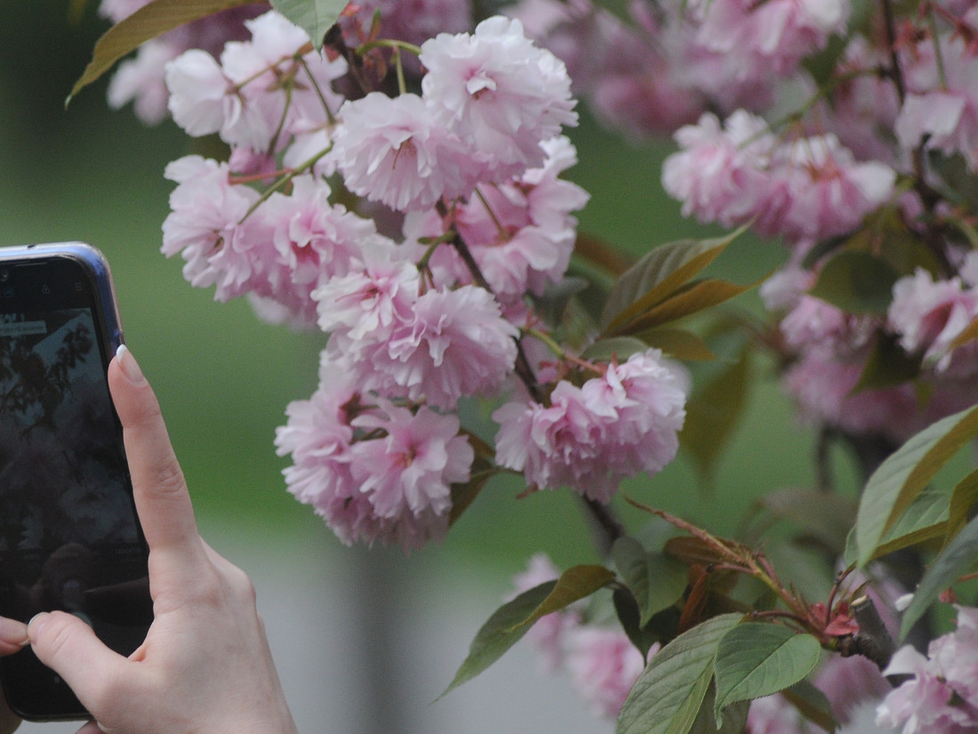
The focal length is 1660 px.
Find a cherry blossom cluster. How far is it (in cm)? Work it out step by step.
Position in the image: (408, 264)
Opposite edges: (251, 19), (603, 500)
Apparent size = √((603 − 251)² + (500 − 19)²) = 596 px
True size ≈ 19.1 cm
Distance from the camera = focal length × true size ÷ apparent size = 1660 × 19.1 ÷ 596 = 53.2 cm
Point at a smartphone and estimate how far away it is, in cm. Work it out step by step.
Position in the image: (40, 447)
Opposite edges: (5, 250), (84, 714)
Apparent size = √((84 − 5)² + (714 − 250)²) = 471 px
True size ≈ 15.9 cm
Distance from the camera = focal length × true size ÷ apparent size = 1660 × 15.9 ÷ 471 = 56.0 cm
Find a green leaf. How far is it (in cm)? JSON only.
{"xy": [665, 708], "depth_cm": 49.0}
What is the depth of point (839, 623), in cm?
50.9
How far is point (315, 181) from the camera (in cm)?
54.0
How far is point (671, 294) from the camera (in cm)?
57.0
